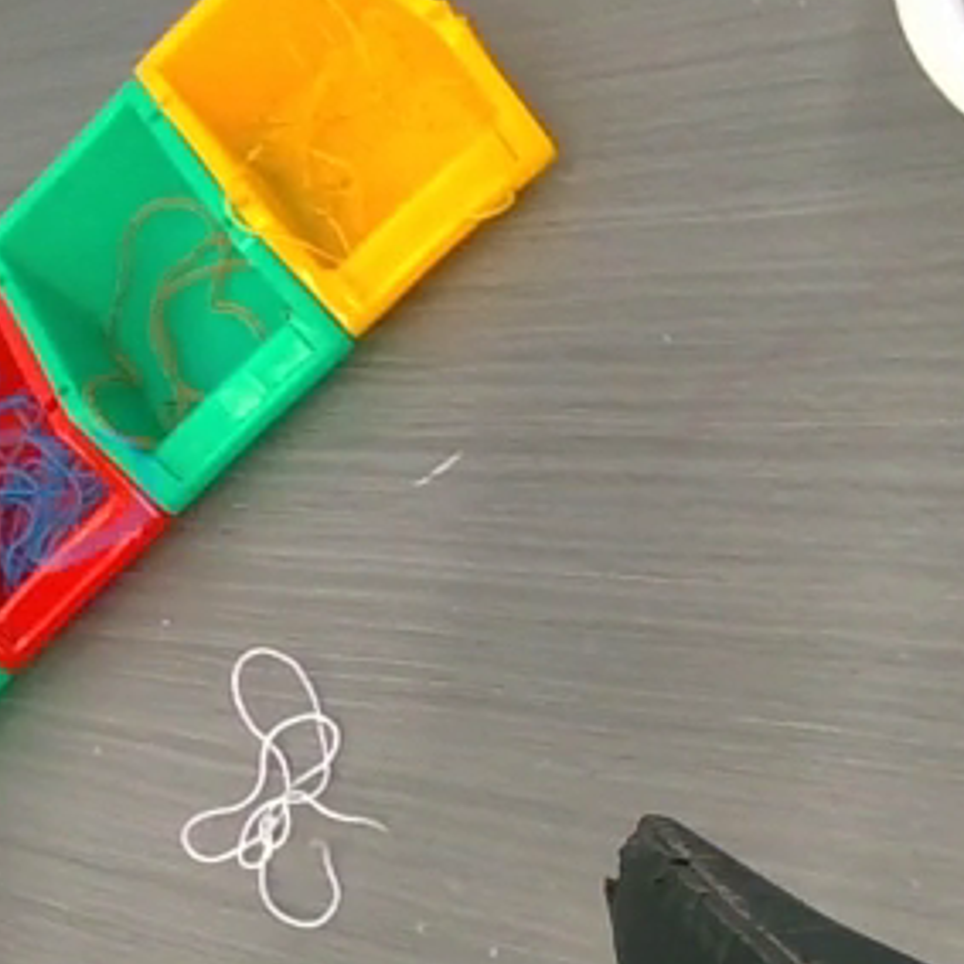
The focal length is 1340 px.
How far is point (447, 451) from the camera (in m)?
0.601
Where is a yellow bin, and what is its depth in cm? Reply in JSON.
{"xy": [349, 110], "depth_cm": 67.6}
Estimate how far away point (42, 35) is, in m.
0.838
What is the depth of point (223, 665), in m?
0.641
